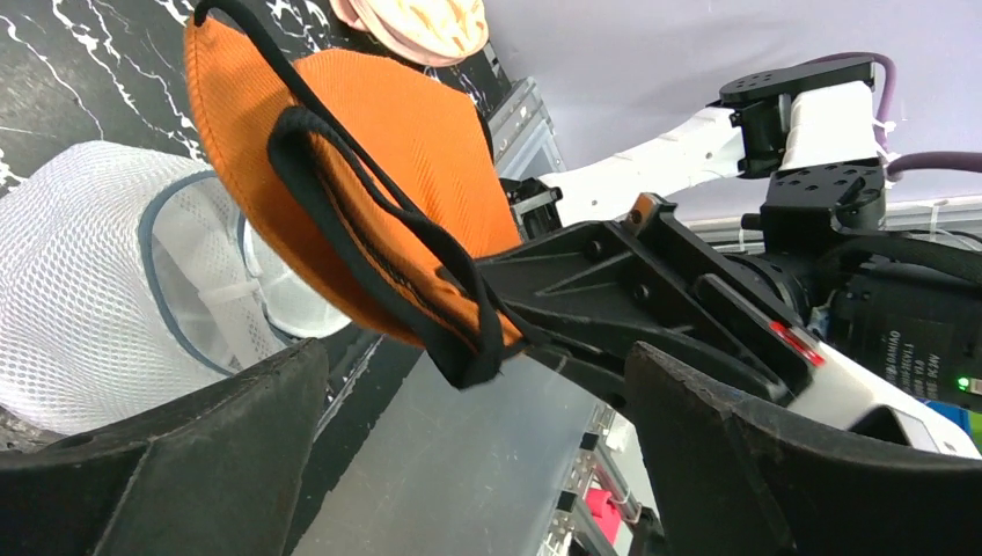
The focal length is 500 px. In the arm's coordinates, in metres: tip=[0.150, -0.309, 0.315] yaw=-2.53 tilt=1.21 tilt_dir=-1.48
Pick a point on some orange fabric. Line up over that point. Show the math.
Orange fabric: at (407, 116)
Spot straight below the gripper: (474, 342)
Error right in the picture ≈ 0.008 m (as if seen from straight overhead; perspective puts the point's pixel left of the landing spot)
Error up in the picture ≈ 0.081 m
Picture right, in the arm's axes = (cos(yaw), sin(yaw)) = (cos(-2.53), sin(-2.53)) = (-0.819, -0.574)
Picture up, in the arm's axes = (-sin(yaw), cos(yaw)) = (0.574, -0.819)
Move = error right × picture right + error up × picture up = 0.008 × (-0.819, -0.574) + 0.081 × (0.574, -0.819) = (0.040, -0.071) m
Goal = tip + move = (0.150, -0.309) + (0.040, -0.071) = (0.190, -0.380) m
Distance to move = √(0.040² + (-0.071)²) = 0.081 m
Lined up before the move (within 0.02 m)? 0.081 ≥ 0.02, so no
